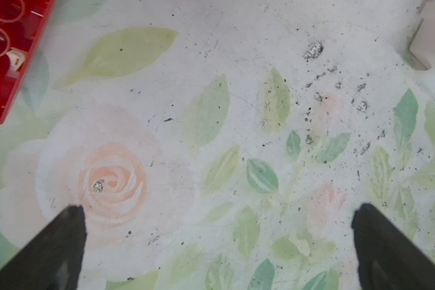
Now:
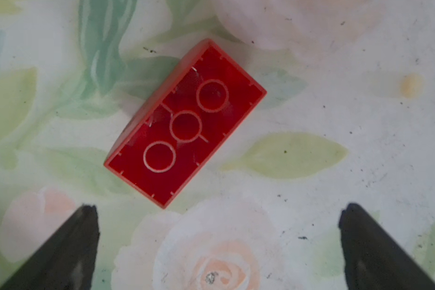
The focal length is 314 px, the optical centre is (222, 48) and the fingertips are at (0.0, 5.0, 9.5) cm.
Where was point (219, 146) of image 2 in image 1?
[33, 50]
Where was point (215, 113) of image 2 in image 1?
[16, 21]
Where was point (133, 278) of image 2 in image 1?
[21, 215]
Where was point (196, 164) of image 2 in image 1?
[17, 73]
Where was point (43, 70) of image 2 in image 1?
out of view
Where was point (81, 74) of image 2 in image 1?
out of view
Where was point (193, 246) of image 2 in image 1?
[69, 164]
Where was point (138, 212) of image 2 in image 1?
out of view
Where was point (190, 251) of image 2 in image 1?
[67, 170]
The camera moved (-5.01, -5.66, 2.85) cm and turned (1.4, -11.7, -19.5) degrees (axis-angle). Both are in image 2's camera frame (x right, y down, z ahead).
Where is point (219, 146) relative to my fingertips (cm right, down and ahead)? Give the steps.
In image 1: (33, 50)
Lens distortion: small
Without the rotation = (33, 50) rotated by (-1.4, 11.7, 19.5) degrees = (119, 10)
Disparity in y = 10 - 146 = -136 px
Pixels from centre = 10 - 48 = -38 px
Depth = (focal length * move down - pixels from centre * move ahead) / disparity = (314 * (-5.66) - (-38) * 2.85) / (-136) = (-1777.24 - (-108.3)) / (-136) = -1668.94 / (-136) = 12.3 cm
Right of the camera ≈ -0.1 cm
Down from the camera ≈ 3.6 cm
Offset = (right, down, depth) - fingertips = (-0.1, 3.6, 12.3) - (0.0, 5.0, 9.5) = (-0.1, -1.4, 2.8) cm
Between the fingers? no
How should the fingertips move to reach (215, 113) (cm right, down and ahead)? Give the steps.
In image 1: (16, 21)
Lens distortion: small
Without the rotation = (16, 21) rotated by (-1.4, 11.7, 19.5) degrees = (114, -19)
Disparity in y = -19 - 113 = -132 px
Pixels from centre = -19 - 48 = -67 px
Depth = (focal length * move down - pixels from centre * move ahead) / disparity = (314 * (-5.66) - (-67) * 2.85) / (-132) = (-1777.24 - (-190.95)) / (-132) = -1586.29 / (-132) = 12.0 cm
Right of the camera ≈ -0.3 cm
Down from the camera ≈ 2.3 cm
Offset = (right, down, depth) - fingertips = (-0.3, 2.3, 12.0) - (0.0, 5.0, 9.5) = (-0.3, -2.7, 2.5) cm
Between the fingers? no
